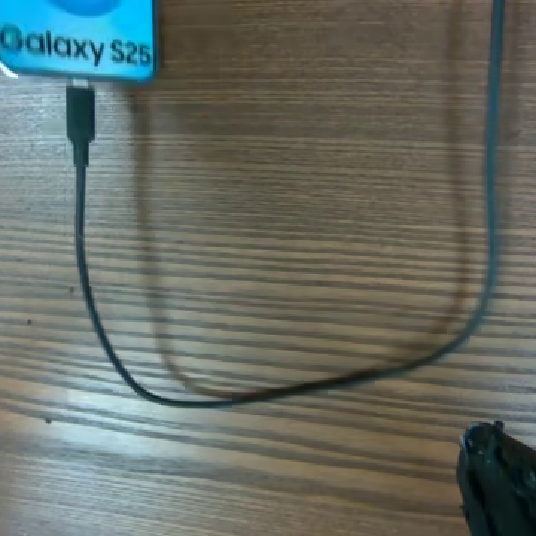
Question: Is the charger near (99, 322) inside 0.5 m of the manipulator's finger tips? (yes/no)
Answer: Yes.

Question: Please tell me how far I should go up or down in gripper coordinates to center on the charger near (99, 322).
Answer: Down by 0.065 m.

